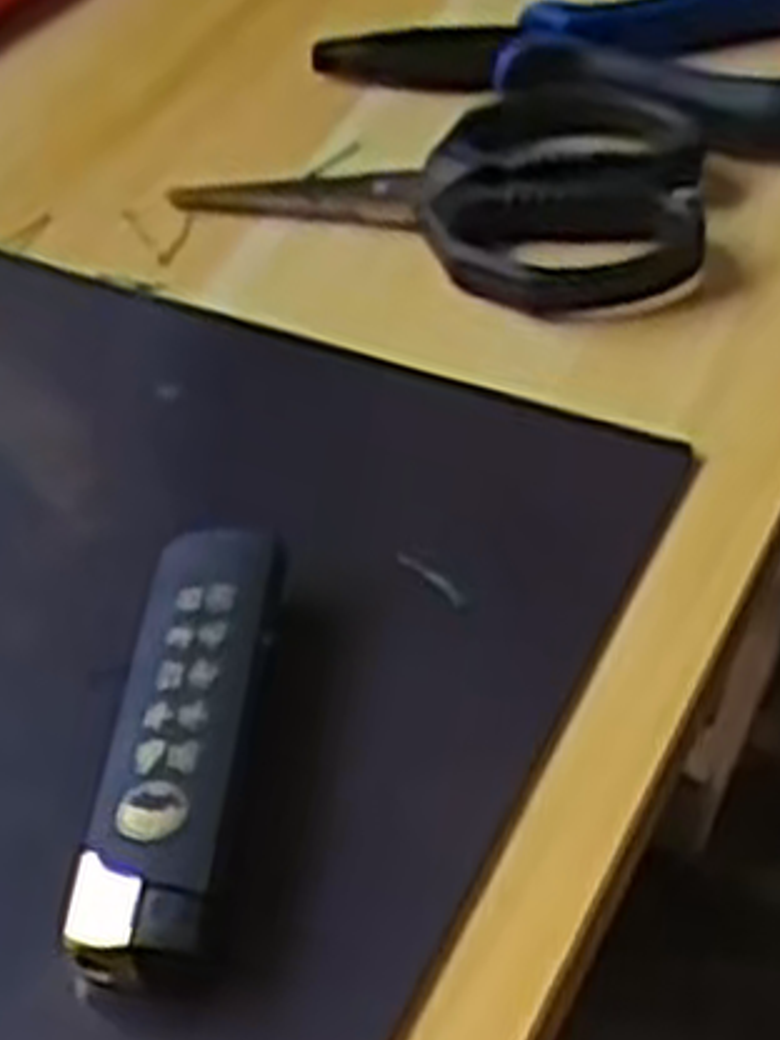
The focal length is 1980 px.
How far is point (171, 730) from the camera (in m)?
0.28
